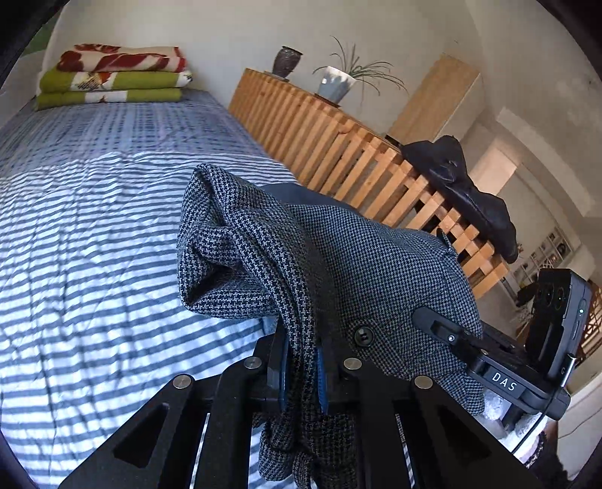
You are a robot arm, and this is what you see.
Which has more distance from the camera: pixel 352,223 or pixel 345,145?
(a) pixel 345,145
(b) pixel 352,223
(a)
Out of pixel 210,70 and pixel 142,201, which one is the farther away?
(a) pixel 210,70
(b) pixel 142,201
(a)
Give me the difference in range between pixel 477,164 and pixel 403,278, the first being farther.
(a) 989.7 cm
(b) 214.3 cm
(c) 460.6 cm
(b)
